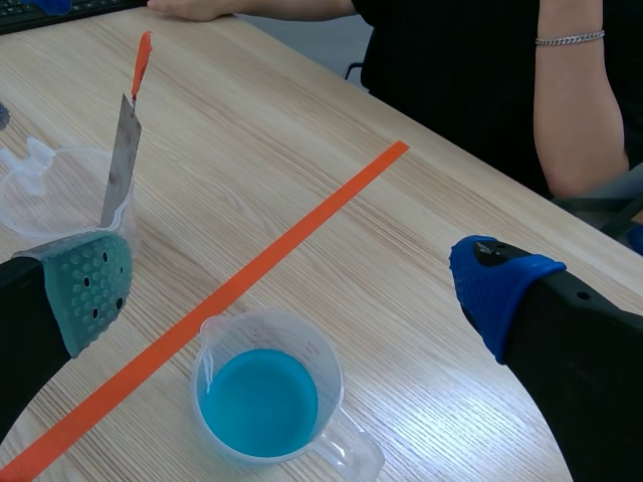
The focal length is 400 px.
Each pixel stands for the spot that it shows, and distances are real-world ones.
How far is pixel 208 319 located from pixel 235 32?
0.52 metres

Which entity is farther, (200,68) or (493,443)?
(200,68)

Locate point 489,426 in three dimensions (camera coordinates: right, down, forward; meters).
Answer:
(0.142, 0.164, 0.338)

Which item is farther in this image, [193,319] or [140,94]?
[140,94]

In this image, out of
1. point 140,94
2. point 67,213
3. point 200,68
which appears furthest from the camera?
point 200,68

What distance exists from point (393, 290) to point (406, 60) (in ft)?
1.15

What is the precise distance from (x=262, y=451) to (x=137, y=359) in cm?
12.7

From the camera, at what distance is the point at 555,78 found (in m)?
0.45

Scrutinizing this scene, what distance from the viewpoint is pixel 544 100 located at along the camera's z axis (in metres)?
0.47

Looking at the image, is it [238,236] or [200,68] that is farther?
[200,68]

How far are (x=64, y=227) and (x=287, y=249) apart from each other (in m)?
0.21

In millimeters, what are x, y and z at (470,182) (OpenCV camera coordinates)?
(195, -76, 532)

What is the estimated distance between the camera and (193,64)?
0.58 metres

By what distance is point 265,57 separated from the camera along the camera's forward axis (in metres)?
0.63

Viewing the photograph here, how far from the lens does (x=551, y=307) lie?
0.08 metres

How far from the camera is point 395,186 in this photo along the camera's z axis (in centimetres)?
50.0

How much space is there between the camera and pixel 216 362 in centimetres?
28.3

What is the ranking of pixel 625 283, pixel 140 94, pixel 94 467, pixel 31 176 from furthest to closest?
pixel 140 94
pixel 625 283
pixel 31 176
pixel 94 467

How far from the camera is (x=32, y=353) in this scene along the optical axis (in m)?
0.08

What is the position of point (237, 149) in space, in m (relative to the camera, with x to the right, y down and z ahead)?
(-0.111, -0.111, 0.488)

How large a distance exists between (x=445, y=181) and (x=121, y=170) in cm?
38.8

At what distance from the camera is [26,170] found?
30.7 cm

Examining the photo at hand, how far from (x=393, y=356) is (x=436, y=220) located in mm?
190
